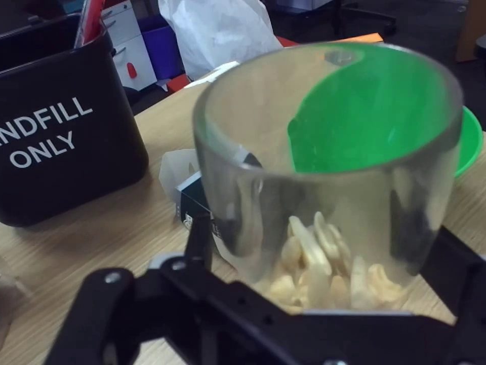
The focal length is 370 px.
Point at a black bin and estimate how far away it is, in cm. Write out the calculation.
Position in the image: (94, 175)
Endpoints: (0, 35), (57, 215)
Span in the image = √((57 − 0)² + (215 − 35)²) = 189 px
True span ≈ 19.3 cm
Distance = focal length × true span / span in the image = 370 × 19.3 / 189 = 37.8 cm
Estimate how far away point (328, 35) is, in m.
2.594
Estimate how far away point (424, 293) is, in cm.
27.0
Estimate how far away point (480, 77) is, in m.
1.895
